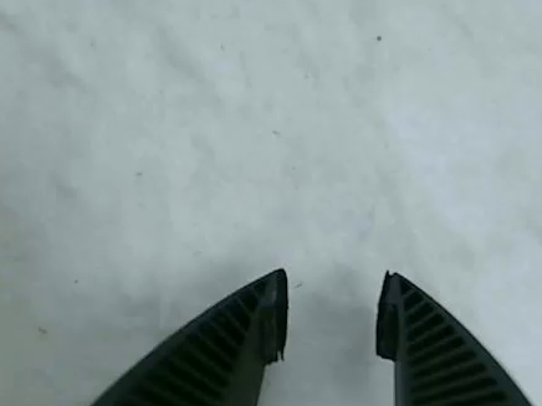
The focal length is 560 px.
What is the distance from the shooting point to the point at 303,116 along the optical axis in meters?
0.15

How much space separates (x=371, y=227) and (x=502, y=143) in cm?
4.0

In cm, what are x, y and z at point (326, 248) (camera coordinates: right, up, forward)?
(1.4, -1.2, 14.4)

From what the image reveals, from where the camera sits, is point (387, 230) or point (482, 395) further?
point (387, 230)

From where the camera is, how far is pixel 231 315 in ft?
0.38

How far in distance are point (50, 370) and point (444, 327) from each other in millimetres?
102

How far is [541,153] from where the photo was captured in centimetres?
14.1

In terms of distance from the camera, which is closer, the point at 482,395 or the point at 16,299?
the point at 482,395

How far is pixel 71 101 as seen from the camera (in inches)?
6.14

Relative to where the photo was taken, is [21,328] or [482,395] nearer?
[482,395]

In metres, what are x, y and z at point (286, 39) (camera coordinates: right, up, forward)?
(0.004, 0.043, 0.151)

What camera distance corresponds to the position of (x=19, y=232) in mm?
154

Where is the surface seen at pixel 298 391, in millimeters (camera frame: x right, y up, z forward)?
(7, -48, 141)

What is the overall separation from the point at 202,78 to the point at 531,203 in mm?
91

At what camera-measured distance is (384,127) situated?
0.478ft

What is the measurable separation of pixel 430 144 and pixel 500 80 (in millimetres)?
24

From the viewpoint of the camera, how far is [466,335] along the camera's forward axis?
0.10 meters

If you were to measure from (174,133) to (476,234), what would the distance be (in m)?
0.08

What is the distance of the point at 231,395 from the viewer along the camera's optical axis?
0.10 metres

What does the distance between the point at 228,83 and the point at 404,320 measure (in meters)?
0.08

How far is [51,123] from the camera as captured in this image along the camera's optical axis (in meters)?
0.16
